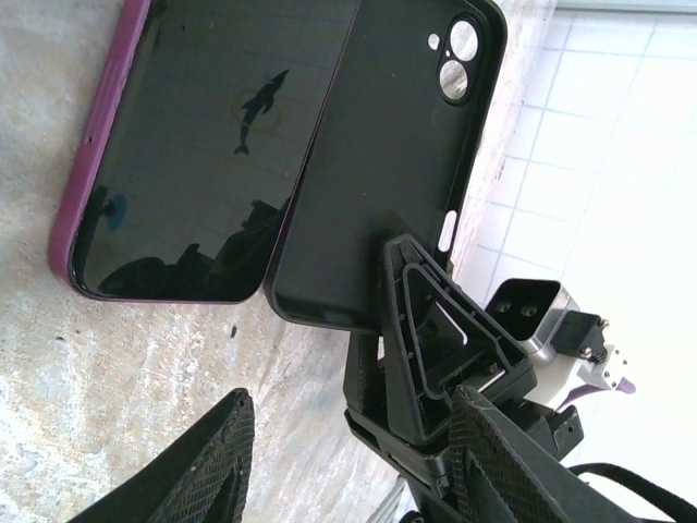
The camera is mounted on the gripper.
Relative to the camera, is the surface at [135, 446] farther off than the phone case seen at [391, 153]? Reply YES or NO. NO
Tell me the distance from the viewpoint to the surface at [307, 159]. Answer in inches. about 6 inches
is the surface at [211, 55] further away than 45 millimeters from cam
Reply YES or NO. YES
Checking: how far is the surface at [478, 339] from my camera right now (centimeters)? about 19 centimeters
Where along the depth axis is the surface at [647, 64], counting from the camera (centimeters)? about 56 centimeters
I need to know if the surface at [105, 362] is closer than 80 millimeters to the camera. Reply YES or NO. NO
